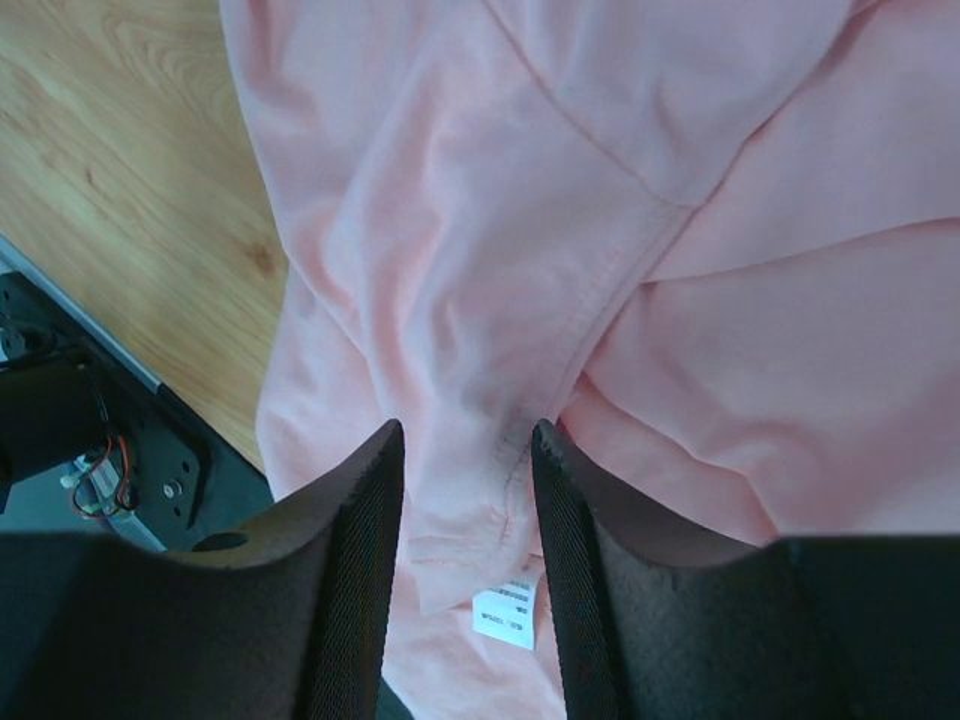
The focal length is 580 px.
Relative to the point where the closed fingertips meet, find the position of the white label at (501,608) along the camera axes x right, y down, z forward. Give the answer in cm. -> (1.1, 6.8, 5.4)
